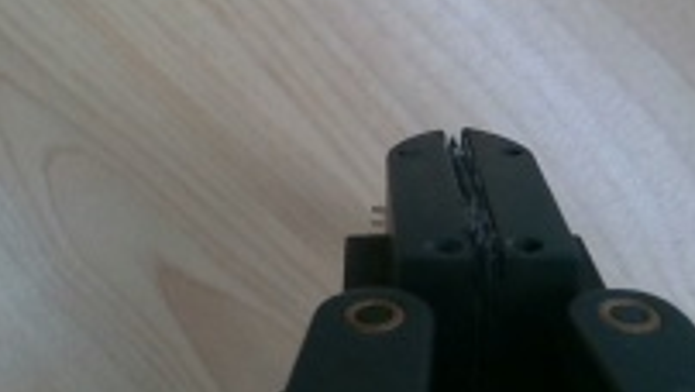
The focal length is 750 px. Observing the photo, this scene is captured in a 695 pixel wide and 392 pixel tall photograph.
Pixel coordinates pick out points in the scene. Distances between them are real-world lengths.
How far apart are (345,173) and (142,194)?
0.054 metres

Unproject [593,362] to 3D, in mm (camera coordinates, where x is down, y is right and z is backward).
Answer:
(15, 22, -67)

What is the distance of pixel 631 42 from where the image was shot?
19.1cm

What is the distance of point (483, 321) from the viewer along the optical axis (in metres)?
0.083

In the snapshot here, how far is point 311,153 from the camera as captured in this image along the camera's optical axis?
197 mm

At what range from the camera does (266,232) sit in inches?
7.80

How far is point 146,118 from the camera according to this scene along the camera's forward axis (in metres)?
0.200

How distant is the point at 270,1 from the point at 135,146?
52 mm

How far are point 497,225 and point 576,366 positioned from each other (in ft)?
0.071

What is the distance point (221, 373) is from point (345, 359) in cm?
13.9

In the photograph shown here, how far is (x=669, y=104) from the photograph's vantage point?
19.1 centimetres

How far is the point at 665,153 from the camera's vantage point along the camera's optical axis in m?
0.191

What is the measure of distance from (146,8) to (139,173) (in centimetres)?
4.4

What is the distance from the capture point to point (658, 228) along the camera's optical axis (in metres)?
0.191

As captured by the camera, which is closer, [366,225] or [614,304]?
[614,304]

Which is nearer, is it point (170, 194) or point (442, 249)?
point (442, 249)

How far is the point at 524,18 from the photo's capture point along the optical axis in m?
0.193

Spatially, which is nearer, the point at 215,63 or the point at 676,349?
the point at 676,349

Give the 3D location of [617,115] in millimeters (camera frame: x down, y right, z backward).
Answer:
(-21, 71, -191)

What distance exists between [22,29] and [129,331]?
8.6cm

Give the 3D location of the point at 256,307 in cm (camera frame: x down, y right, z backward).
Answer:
(2.9, -2.3, -19.9)
